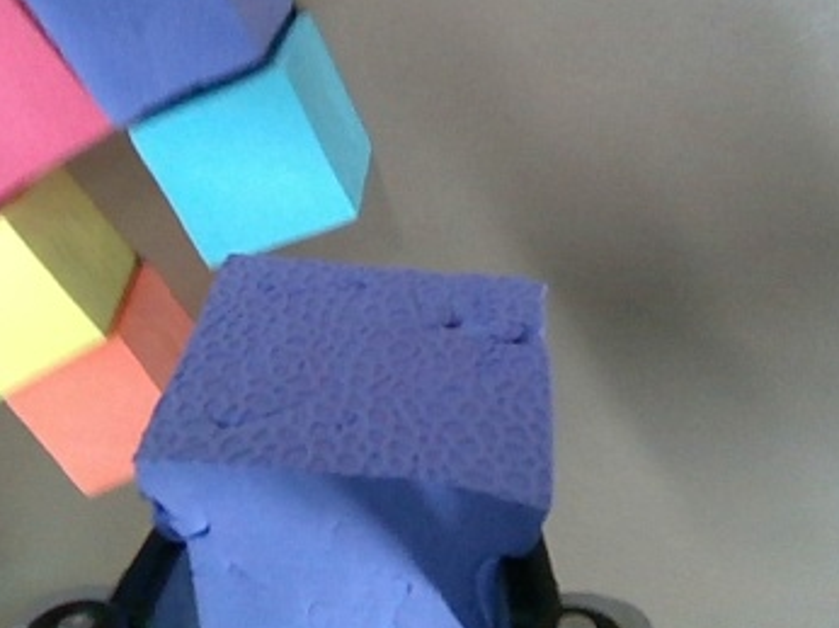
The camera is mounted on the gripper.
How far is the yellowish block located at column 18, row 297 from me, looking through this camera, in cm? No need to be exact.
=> About 35 centimeters
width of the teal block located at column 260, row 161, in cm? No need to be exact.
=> About 8 centimeters
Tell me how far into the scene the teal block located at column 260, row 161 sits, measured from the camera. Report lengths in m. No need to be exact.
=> About 0.32 meters
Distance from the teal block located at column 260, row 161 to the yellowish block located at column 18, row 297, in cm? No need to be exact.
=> About 11 centimeters
